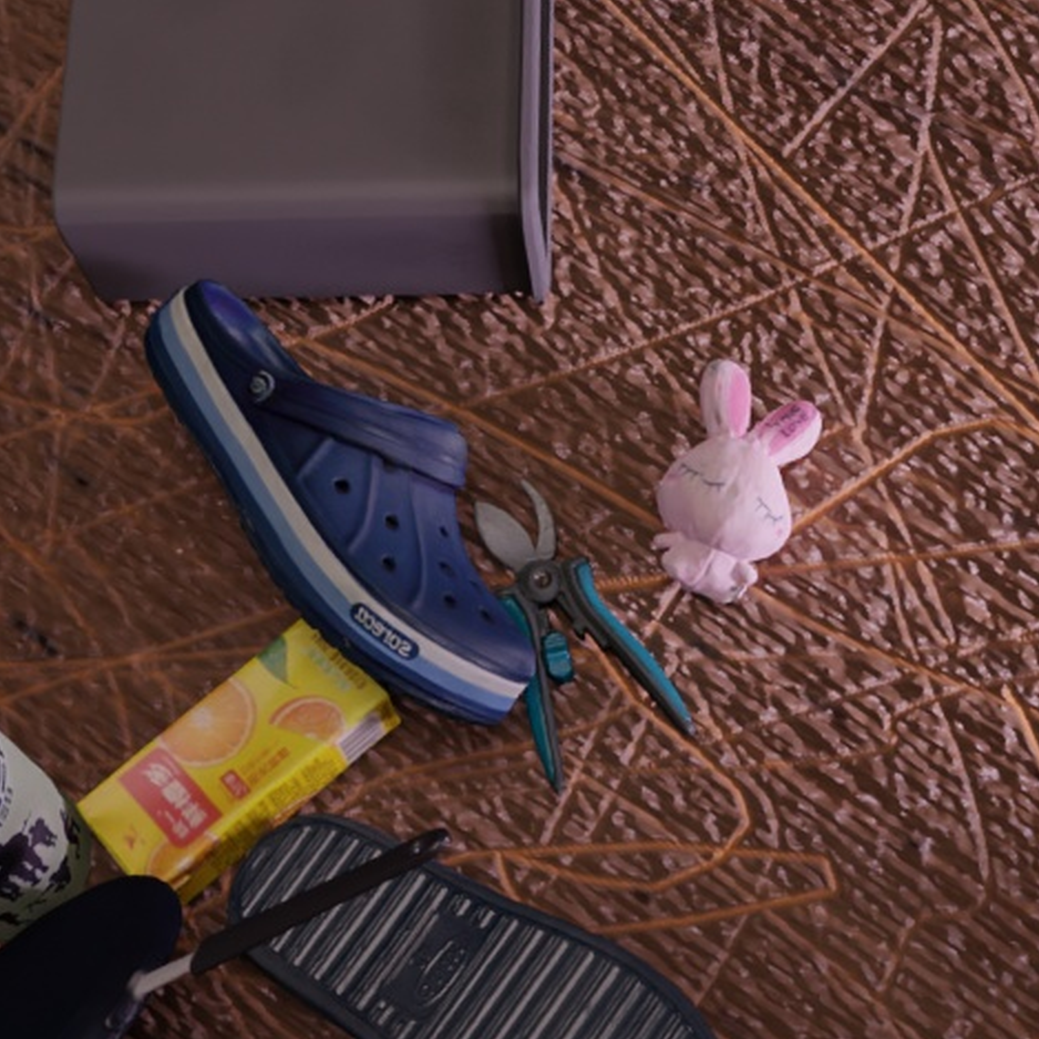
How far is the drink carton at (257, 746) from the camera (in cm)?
89.7
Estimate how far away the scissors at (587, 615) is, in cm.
92.1
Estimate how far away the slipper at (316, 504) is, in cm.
89.9
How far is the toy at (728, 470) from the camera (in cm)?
93.0
